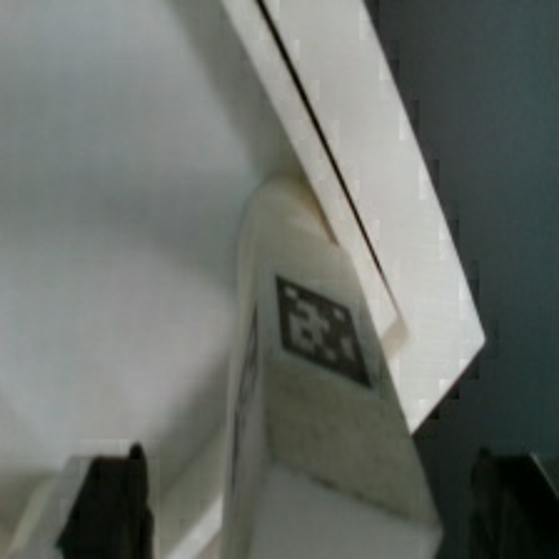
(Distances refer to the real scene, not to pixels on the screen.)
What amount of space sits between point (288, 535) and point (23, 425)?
0.135 m

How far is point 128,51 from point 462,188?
0.398ft

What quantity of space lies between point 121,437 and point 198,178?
6.1 centimetres

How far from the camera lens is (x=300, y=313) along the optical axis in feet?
0.301

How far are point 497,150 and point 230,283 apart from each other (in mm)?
103

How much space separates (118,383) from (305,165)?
0.088m

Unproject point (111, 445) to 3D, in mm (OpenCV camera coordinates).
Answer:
(-64, 35, 146)

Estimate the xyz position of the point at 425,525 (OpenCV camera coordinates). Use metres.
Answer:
(0.023, 0.023, 0.065)

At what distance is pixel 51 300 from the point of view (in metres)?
0.142

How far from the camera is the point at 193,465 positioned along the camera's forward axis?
13.8cm

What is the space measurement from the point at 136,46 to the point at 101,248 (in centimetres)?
4.2

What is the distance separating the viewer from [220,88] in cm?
13.0

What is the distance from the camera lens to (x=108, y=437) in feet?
0.485

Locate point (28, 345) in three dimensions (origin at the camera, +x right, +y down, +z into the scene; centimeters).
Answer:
(-9.4, 1.5, 14.5)

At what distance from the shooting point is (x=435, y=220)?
12.4 cm

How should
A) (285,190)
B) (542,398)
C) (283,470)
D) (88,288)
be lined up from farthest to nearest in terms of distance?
(542,398) > (88,288) > (285,190) > (283,470)

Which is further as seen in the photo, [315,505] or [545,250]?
[545,250]

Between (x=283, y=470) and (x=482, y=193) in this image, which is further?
(x=482, y=193)

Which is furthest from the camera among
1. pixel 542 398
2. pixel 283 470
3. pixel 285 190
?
pixel 542 398

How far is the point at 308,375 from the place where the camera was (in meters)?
0.078

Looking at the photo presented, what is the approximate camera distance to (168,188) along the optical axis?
0.447ft

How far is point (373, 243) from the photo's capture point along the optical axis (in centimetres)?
11.6

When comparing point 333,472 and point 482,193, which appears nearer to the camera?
point 333,472
